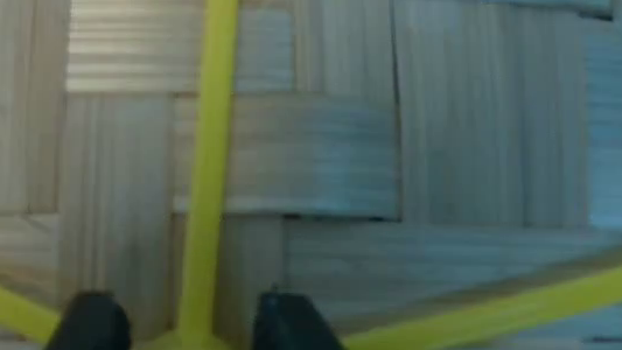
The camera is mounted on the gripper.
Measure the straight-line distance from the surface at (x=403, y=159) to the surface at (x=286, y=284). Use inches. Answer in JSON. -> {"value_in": 0.8}
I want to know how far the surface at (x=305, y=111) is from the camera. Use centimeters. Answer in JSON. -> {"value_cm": 12.0}
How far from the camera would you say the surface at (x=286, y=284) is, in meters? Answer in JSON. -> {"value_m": 0.118}
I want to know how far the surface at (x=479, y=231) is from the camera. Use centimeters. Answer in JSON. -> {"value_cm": 12.3}
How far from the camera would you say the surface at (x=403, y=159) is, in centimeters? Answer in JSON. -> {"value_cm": 12.1}
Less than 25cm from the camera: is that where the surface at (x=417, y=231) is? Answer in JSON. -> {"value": true}
